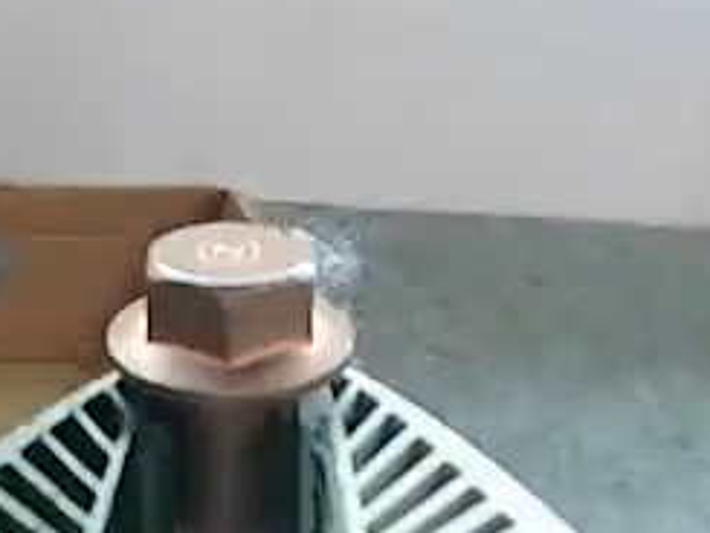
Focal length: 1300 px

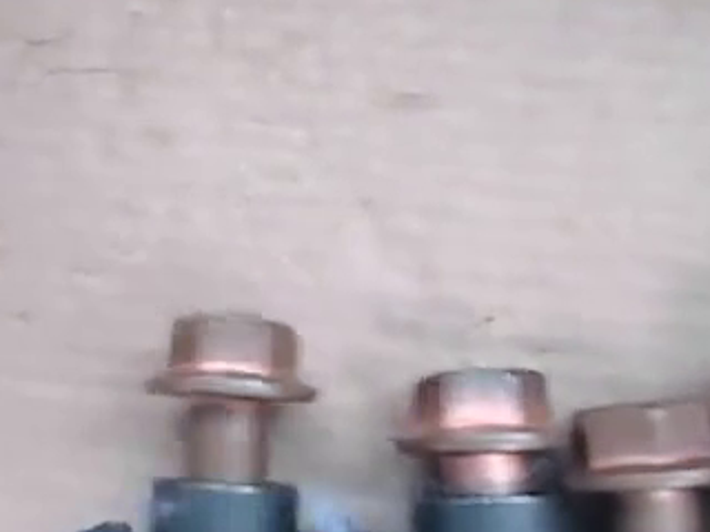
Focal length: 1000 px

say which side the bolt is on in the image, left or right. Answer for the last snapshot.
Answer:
Right.
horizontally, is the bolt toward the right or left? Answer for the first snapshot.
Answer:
Left.
